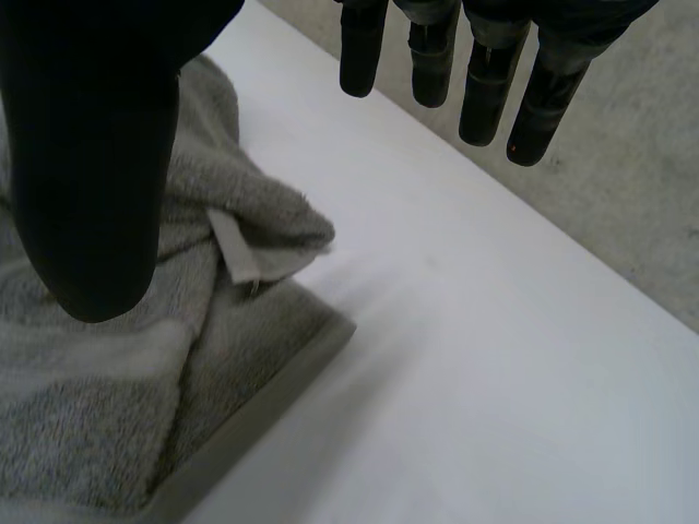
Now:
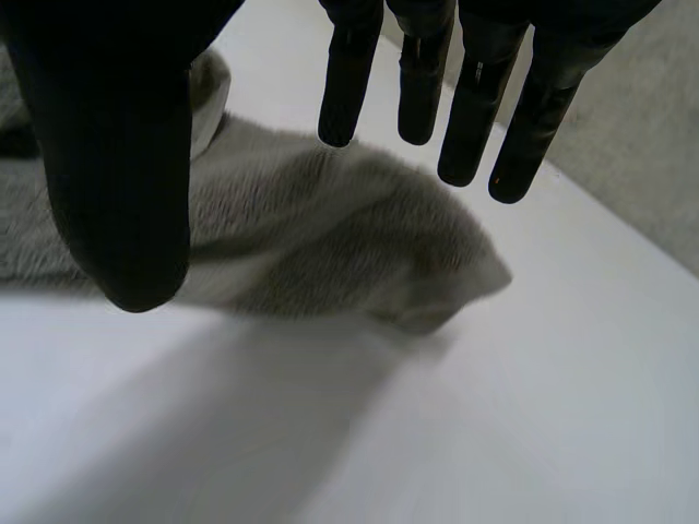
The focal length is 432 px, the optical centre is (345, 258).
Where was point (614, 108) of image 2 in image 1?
[591, 154]
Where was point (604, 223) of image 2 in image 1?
[584, 268]
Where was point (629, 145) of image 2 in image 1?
[607, 190]
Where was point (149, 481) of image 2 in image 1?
out of view
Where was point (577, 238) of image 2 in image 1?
[556, 289]
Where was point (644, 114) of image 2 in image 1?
[620, 160]
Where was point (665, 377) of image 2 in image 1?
[644, 442]
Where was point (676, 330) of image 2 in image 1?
[656, 385]
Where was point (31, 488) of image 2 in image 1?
out of view
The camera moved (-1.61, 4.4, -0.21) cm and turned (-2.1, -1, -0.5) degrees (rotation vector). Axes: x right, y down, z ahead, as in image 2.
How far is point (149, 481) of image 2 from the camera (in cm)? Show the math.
In image 1: out of view, so can't triangulate
Depth ≈ 16.4 cm
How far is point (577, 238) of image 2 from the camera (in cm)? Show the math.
In image 1: (556, 289)
Lens distortion: small
Without the rotation = (556, 289) rotated by (2.1, 1, 0.5) degrees = (565, 275)
Parallax in y = 275 - 238 = 37 px
Pixels from centre = 275 - 258 = 17 px
Depth = (focal length · move down - pixels from centre · move ahead) / parallax = (432 · 4.4 - 17 · (-0.21)) / 37 = (1900.8 - (-3.57)) / 37 = 1904.37 / 37 = 51.5 cm
